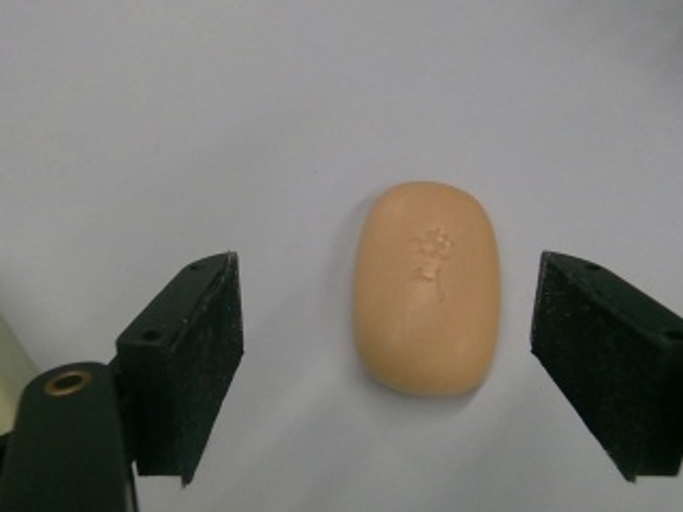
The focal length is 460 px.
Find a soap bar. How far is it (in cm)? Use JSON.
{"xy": [425, 301], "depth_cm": 17.0}
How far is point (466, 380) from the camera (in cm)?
16.6
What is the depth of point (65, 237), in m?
0.209
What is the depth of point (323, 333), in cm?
18.9
